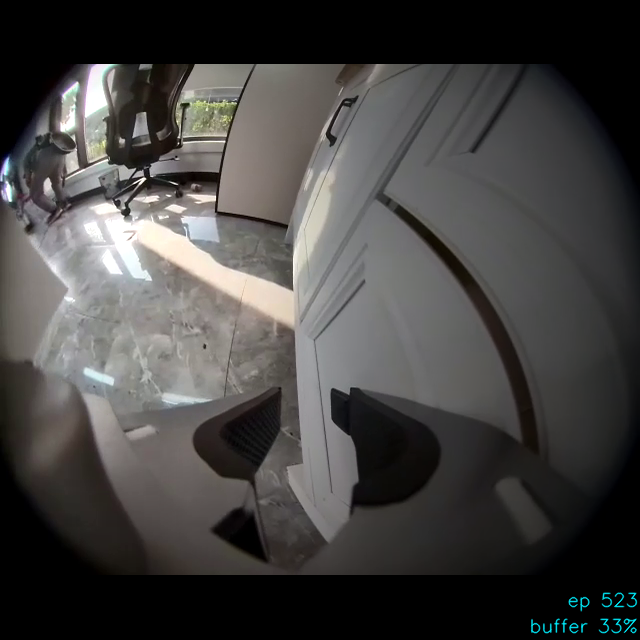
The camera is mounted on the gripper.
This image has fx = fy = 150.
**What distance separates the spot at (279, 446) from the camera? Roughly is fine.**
31 centimeters.

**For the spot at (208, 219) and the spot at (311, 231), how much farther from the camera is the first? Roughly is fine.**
42 centimeters.

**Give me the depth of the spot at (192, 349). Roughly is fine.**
36 centimeters.

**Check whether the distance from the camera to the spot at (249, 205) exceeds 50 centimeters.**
Yep.

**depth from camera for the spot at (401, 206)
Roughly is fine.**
9 centimeters.

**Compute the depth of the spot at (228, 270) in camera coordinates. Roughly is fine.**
54 centimeters.

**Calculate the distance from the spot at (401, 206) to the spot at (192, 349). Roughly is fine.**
53 centimeters.

